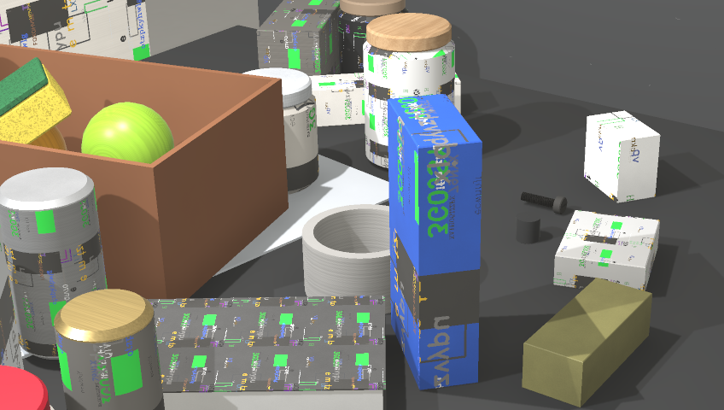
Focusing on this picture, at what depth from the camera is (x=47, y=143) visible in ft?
3.519

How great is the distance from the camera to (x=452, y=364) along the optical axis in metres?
0.819

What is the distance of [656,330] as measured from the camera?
0.884 meters

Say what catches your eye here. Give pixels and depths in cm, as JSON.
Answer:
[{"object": "can", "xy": [49, 248], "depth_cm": 82.4}]

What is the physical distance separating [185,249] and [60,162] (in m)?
0.112

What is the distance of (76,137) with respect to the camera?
3.739 feet

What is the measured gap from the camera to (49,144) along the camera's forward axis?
1.075 m

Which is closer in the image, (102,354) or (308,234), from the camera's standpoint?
(102,354)

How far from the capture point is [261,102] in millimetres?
1004

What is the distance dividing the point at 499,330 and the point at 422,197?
0.559 ft

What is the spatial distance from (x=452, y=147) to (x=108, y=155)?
14.12 inches

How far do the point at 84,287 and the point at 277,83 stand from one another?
26.6 centimetres

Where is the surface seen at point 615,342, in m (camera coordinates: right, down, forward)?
(0.169, 0.092, 0.825)

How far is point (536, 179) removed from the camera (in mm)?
1129

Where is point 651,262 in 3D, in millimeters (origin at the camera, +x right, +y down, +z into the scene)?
(226, 45, 962)

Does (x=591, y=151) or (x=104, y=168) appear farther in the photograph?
(x=591, y=151)

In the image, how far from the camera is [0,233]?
73.4 cm

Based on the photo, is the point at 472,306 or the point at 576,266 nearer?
the point at 472,306
